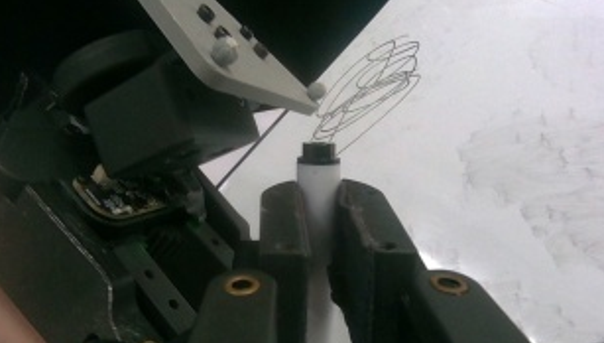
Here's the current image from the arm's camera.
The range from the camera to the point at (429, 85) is 28.6 cm.
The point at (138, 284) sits 10.9 cm from the camera.
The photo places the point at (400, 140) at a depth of 27.5 cm.
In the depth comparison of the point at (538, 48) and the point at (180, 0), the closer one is the point at (180, 0).
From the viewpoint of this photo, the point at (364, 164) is 27.7 cm away.
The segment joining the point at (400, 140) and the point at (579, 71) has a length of 10.3 cm.
